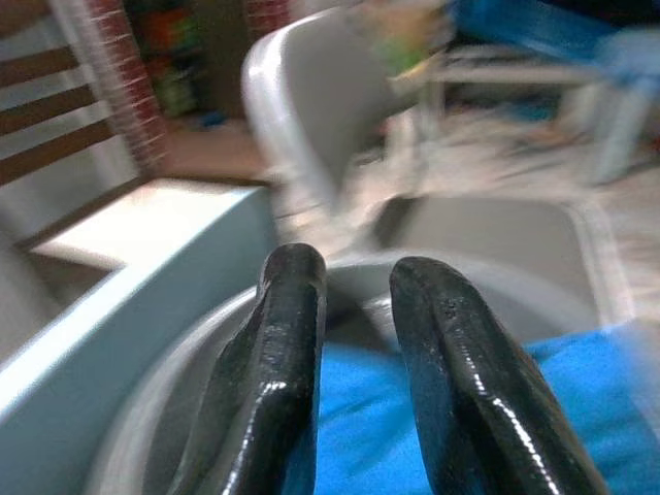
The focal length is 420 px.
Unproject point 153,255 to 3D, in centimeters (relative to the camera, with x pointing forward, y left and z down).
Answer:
(32.2, 14.1, 0.9)

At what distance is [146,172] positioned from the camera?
1013 millimetres

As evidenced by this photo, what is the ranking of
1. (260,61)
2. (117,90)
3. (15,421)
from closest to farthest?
(15,421), (260,61), (117,90)

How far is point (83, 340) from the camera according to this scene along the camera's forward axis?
259mm

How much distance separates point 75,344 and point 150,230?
59.4 centimetres

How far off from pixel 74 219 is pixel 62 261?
0.115m

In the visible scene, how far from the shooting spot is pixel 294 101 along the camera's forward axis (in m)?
0.469

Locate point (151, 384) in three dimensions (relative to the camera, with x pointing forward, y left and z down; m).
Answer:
(0.296, 0.131, 0.101)

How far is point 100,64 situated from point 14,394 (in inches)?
38.32

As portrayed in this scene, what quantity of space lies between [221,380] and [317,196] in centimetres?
45.0

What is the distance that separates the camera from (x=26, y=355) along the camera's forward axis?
0.248 metres

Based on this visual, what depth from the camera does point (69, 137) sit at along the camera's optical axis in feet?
2.999

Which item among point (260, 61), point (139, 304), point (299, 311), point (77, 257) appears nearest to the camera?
point (299, 311)

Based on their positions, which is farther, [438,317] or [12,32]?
[12,32]

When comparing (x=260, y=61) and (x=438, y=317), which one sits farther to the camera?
(x=260, y=61)

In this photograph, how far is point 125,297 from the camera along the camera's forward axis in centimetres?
28.7

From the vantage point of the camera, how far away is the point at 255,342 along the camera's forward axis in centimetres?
6.3

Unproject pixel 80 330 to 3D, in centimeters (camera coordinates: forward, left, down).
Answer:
(26.1, 16.1, 5.6)

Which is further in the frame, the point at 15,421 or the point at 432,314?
the point at 15,421

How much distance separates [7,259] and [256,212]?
0.807 meters

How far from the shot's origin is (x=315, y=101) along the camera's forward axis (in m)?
0.508

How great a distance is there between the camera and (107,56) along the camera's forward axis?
0.994 m

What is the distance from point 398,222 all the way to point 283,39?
0.422 metres
